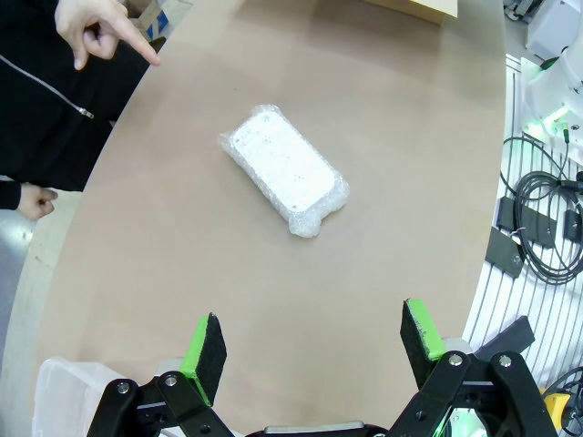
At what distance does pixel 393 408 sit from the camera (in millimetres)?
368

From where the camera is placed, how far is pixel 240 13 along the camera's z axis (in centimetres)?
50.6

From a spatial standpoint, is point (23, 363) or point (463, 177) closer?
point (463, 177)

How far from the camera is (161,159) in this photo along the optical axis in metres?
0.45

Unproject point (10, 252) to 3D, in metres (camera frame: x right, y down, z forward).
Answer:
(-1.595, 0.172, 1.377)

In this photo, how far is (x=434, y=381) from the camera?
81 mm

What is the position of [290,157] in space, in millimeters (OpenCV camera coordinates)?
(-1, -78, 388)

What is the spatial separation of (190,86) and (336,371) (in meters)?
0.47

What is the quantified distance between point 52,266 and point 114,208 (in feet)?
4.36

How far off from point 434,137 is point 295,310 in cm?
31.0

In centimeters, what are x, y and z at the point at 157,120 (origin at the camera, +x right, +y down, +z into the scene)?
(-20.9, -15.9, 46.9)

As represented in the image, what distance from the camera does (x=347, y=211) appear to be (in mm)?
423

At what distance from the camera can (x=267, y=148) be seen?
0.39 meters

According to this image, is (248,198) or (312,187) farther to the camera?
(248,198)

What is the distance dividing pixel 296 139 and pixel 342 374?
298 millimetres

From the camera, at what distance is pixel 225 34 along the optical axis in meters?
0.50

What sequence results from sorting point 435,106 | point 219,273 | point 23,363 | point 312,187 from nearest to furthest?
point 312,187 → point 219,273 → point 435,106 → point 23,363

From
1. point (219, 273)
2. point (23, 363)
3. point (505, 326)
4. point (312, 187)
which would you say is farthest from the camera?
point (23, 363)

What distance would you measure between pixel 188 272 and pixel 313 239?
17.1cm

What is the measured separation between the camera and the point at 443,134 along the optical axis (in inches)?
17.23

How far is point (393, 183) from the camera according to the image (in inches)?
16.81

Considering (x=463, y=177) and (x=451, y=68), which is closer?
(x=463, y=177)

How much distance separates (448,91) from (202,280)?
462mm
